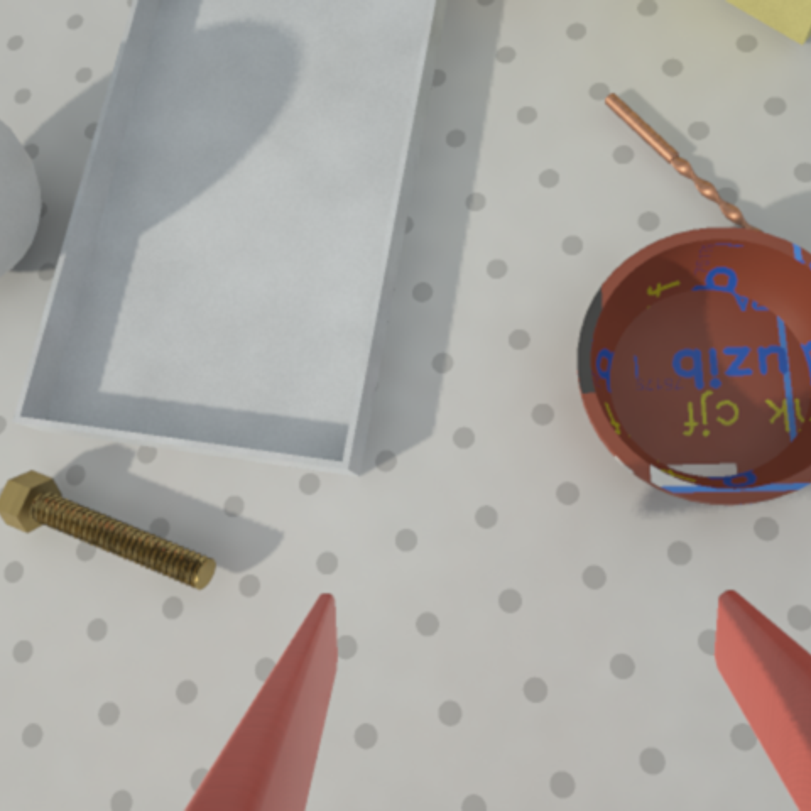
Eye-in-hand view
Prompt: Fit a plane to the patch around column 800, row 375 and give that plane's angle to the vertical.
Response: 90°.

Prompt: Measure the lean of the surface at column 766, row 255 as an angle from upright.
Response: 5°.

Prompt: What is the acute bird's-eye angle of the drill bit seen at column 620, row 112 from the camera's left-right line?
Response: 52°.

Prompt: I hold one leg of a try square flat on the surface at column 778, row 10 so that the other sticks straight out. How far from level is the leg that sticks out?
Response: 0°.

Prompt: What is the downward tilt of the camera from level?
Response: 72°.

